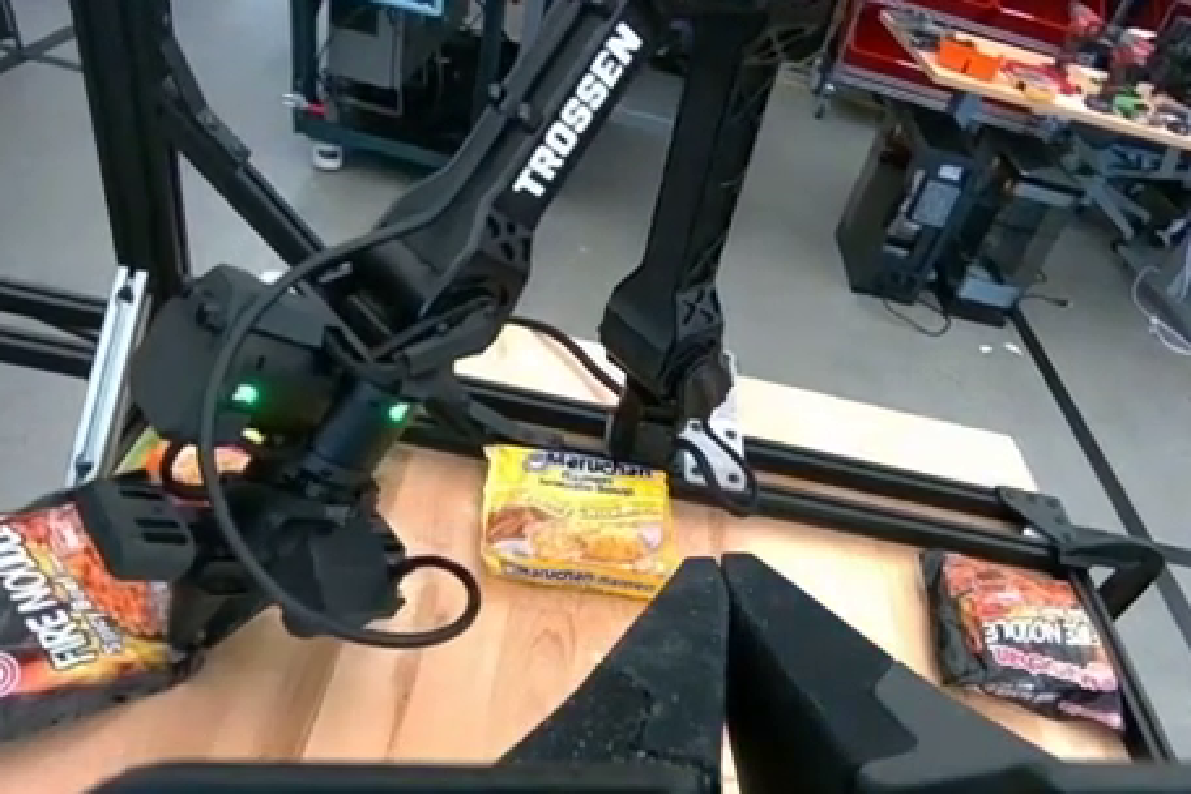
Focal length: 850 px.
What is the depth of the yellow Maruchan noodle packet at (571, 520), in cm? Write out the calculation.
Physical span ≈ 13.1 cm
Endpoints: (484, 508), (670, 534)
Apparent span = √((670 - 484)² + (534 - 508)²) = 188 px
Distance from the camera = focal length × physical span / apparent span = 850 × 13.1 / 188 = 59.2 cm
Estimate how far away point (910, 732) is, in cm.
6.2
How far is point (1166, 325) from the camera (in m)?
3.290
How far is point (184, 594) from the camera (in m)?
0.431
